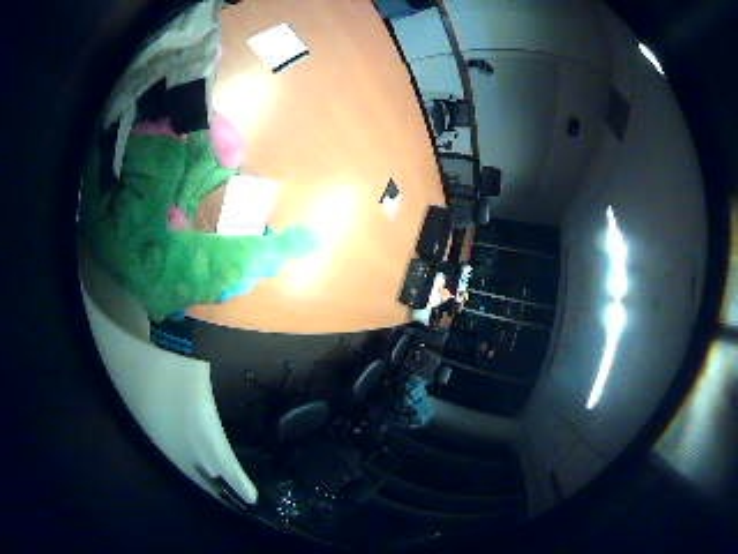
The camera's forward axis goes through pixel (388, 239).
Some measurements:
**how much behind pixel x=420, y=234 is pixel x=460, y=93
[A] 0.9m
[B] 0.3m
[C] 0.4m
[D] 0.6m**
D

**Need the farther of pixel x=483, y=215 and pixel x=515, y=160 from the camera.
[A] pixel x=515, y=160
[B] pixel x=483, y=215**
A

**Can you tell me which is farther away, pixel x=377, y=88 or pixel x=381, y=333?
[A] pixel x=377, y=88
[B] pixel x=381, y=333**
B

